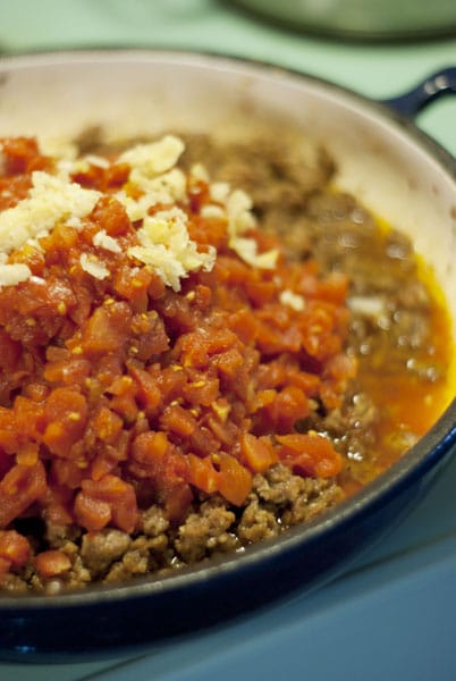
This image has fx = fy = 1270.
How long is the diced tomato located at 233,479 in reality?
The longest visible dimension of the diced tomato located at 233,479 is 1.8 cm.
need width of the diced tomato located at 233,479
The real-world width of the diced tomato located at 233,479 is close to 1.1 cm.
